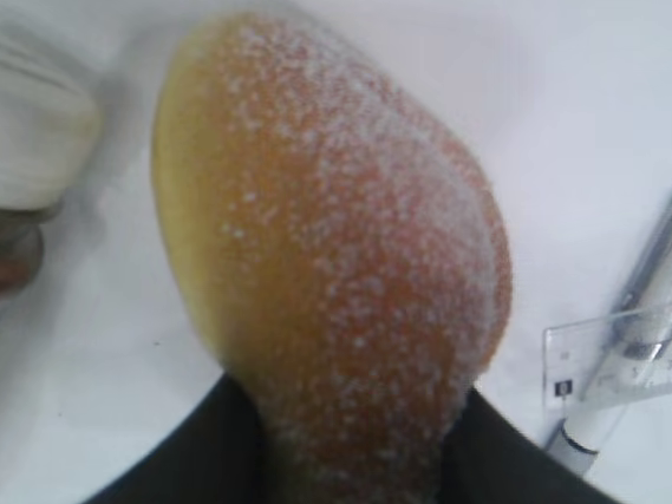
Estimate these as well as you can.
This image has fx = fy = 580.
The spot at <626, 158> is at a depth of 145 millimetres.
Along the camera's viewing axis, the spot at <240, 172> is 82 millimetres out.
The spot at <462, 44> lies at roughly 126 millimetres from the camera.
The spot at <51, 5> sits 109 millimetres from the camera.
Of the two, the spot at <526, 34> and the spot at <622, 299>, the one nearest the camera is the spot at <526, 34>.
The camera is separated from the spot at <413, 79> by 127 millimetres.
